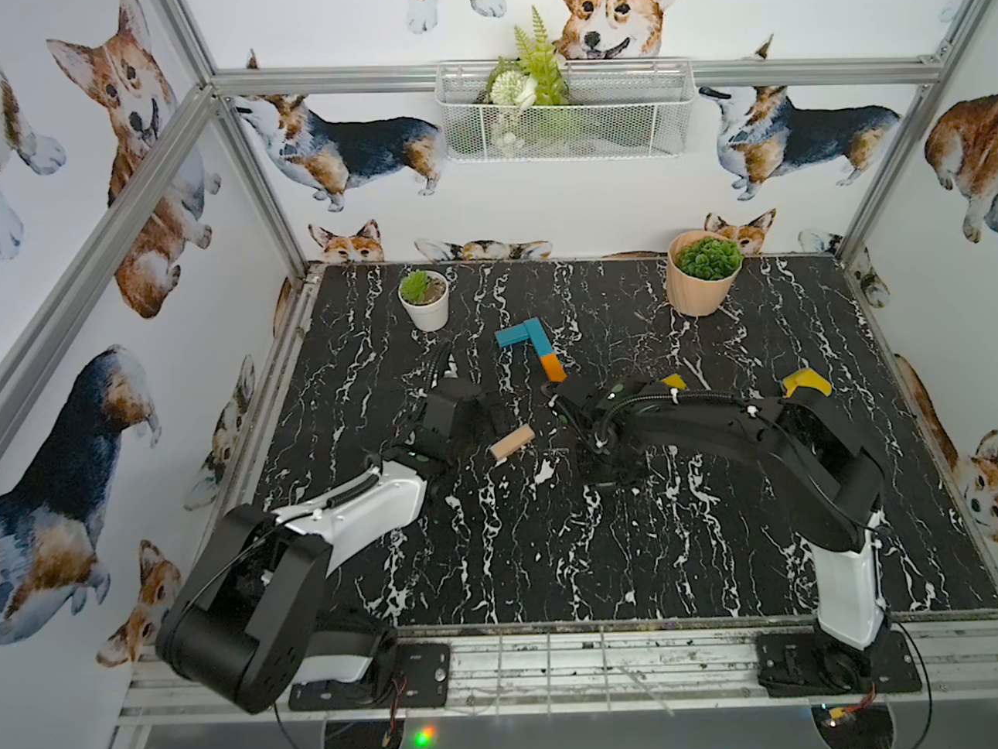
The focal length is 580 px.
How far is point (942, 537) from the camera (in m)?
0.88
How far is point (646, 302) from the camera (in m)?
1.18
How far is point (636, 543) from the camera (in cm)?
86.4
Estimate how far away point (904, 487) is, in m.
0.93
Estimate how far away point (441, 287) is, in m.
1.10
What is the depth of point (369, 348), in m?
1.10
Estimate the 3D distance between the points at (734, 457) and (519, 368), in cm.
55.7
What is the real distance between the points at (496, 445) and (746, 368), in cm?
47.9
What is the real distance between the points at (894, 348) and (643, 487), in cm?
61.4
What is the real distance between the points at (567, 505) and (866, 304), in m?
0.79
